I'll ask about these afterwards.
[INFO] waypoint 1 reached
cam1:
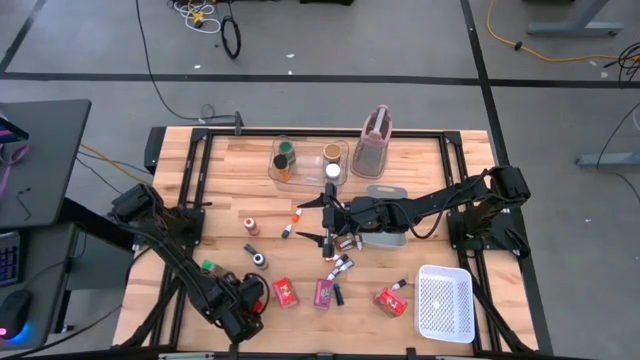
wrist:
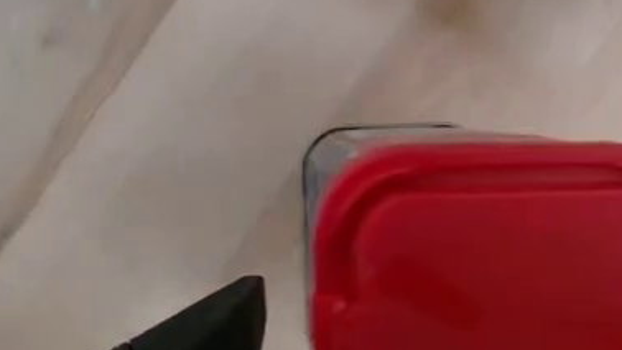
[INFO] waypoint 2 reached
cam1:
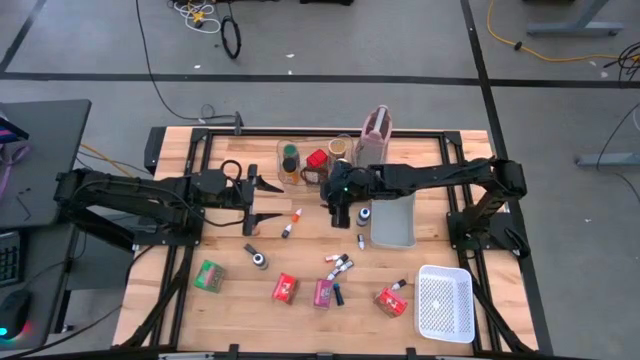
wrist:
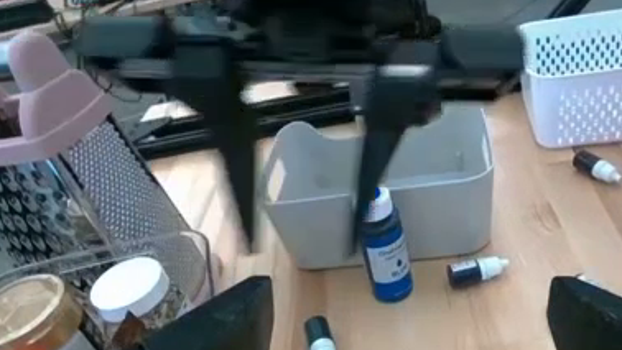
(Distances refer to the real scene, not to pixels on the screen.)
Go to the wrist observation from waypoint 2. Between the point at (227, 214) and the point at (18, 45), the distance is 0.273 meters.
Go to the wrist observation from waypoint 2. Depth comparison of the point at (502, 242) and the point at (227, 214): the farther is the point at (227, 214).
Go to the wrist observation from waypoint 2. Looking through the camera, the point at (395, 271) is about 0.395 meters away.
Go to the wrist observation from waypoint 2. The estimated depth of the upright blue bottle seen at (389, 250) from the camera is 0.384 meters.
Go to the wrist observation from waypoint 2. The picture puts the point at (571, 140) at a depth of 0.512 meters.
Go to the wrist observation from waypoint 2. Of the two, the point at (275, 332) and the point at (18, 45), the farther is the point at (275, 332).
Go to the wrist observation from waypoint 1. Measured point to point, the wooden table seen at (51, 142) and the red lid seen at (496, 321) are 0.117 meters apart.
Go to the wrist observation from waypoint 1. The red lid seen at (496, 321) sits 0.060 meters from the camera.
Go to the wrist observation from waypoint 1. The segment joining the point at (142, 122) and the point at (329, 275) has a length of 0.091 meters.
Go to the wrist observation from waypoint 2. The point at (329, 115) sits 0.689 meters from the camera.
